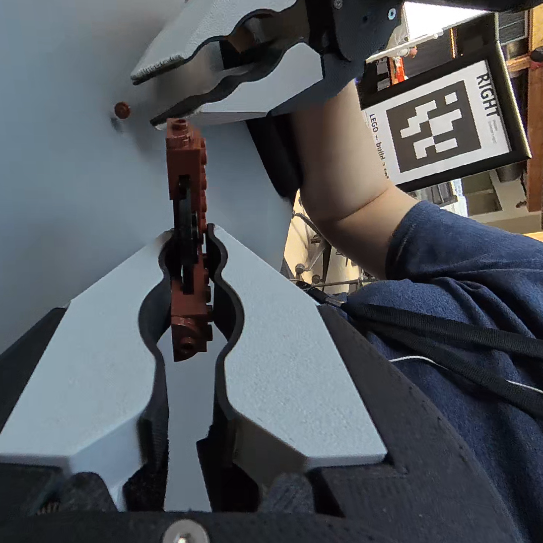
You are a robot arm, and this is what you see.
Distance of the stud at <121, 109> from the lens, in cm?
18.7cm.
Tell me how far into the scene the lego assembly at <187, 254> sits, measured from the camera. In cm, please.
11.2cm.
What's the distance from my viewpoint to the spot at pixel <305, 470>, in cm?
6.5cm.
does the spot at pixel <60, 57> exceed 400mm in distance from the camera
No.
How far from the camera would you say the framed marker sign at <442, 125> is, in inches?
36.5in.
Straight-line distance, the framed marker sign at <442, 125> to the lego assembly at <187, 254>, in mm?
945mm.
